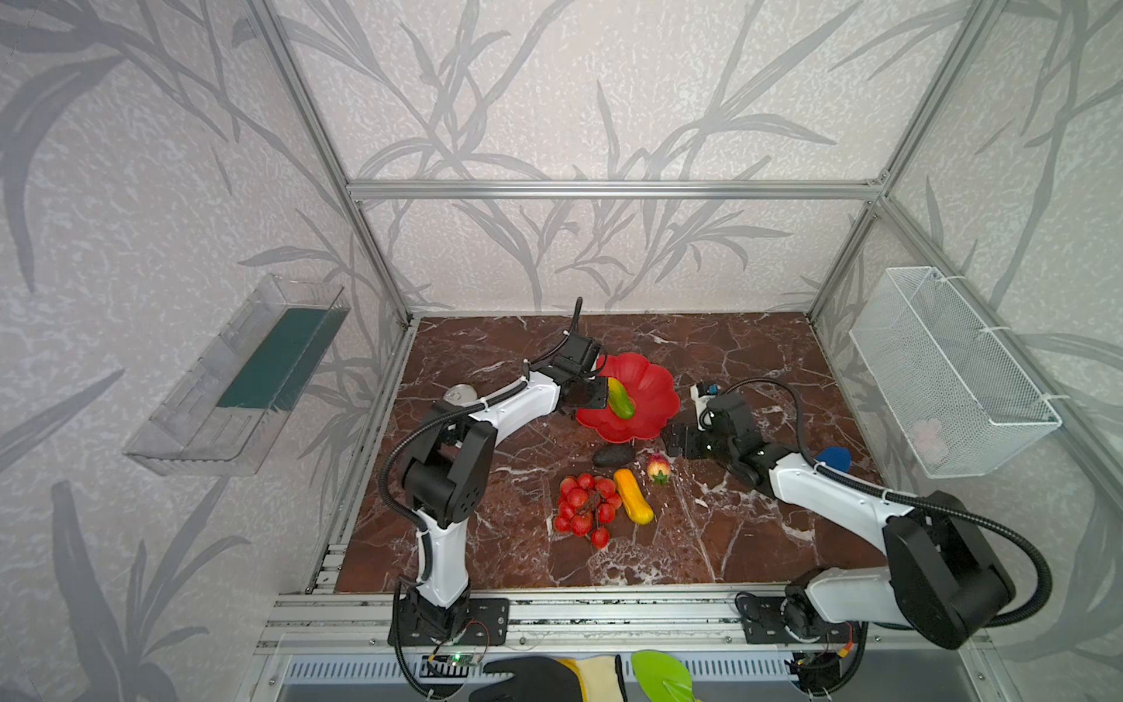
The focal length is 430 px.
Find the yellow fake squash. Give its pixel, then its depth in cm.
(640, 509), 84.5 cm
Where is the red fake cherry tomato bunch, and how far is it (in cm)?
(588, 502), 80.7 cm
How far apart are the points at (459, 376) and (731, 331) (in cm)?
75.2
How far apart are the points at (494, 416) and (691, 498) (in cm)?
53.2
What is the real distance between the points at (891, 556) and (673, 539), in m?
0.452
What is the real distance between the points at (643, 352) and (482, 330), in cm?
45.2
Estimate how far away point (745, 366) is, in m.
1.127
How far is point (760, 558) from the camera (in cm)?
83.3
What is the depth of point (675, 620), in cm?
76.8
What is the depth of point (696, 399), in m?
0.831
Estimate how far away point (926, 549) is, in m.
0.436
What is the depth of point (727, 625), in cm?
76.5
